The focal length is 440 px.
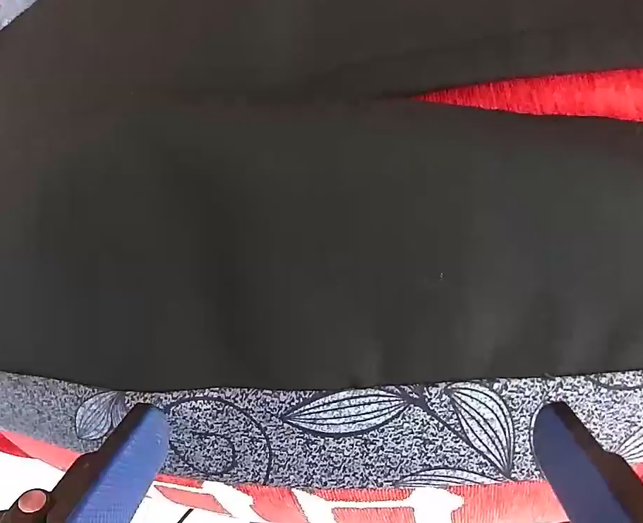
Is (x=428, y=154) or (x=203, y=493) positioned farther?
(x=203, y=493)

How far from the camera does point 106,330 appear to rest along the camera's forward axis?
0.206 m

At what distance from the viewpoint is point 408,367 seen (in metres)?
0.174

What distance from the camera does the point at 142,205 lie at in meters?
0.198

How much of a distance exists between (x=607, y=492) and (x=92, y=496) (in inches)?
4.29

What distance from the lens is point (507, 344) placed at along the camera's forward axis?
165 millimetres

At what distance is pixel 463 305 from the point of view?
165 millimetres

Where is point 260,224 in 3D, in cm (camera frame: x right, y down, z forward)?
(-2.5, -1.5, 18.0)

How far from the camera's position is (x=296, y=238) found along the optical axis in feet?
0.575

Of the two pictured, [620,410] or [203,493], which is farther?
[203,493]

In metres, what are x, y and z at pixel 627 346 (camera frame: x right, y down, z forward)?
(0.133, 0.036, 0.154)

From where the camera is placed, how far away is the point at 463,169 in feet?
0.520

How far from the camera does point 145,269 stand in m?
0.197

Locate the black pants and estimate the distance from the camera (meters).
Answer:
(359, 226), 0.169 meters

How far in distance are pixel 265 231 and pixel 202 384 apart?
0.078 meters

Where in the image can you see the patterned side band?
(359, 424)

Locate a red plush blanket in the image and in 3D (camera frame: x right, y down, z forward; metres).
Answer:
(605,101), at (0.134, -0.079, 0.167)

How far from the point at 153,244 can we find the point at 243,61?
0.323 ft

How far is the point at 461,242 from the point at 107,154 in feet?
0.577
